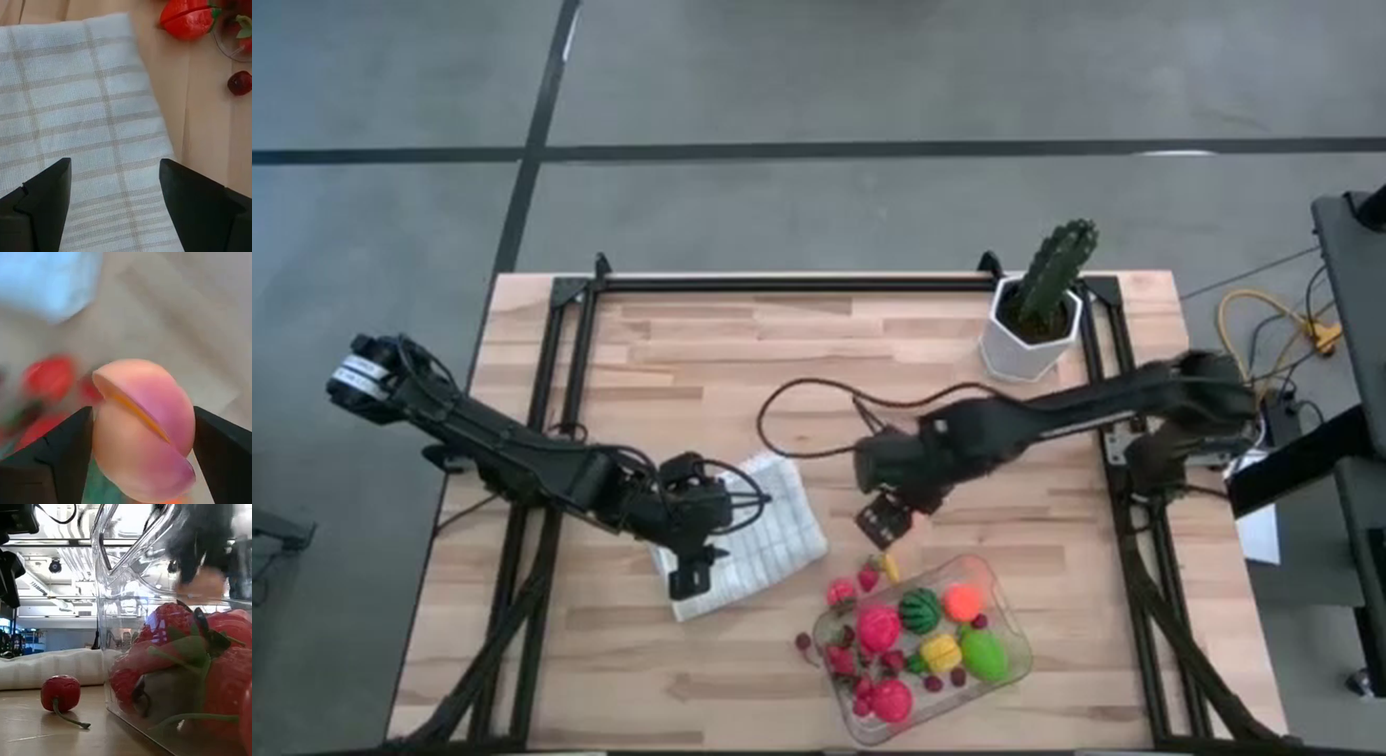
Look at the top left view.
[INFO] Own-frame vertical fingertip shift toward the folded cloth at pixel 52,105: up
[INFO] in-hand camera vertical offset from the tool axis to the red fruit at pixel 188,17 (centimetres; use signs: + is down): -8.0
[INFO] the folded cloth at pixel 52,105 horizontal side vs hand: left
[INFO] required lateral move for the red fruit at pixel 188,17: right
